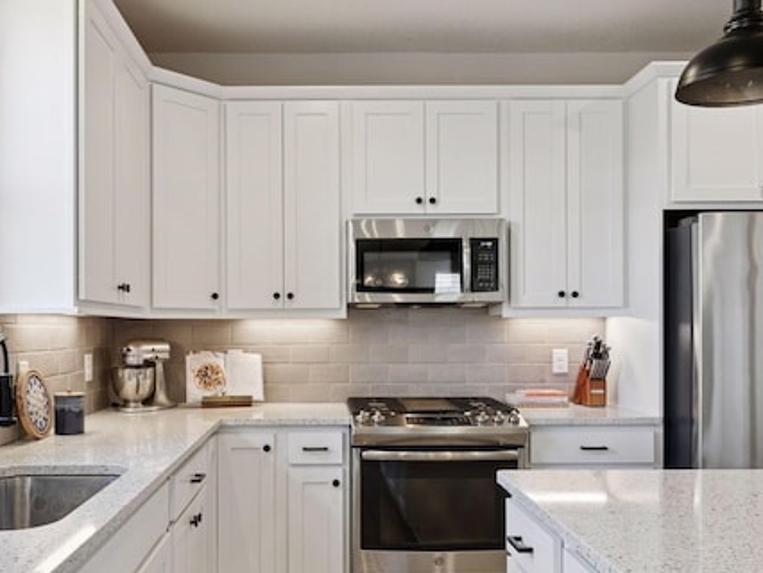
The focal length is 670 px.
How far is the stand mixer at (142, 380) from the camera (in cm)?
325.4
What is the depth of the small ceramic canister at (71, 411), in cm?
247.9
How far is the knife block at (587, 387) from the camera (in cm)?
337.5
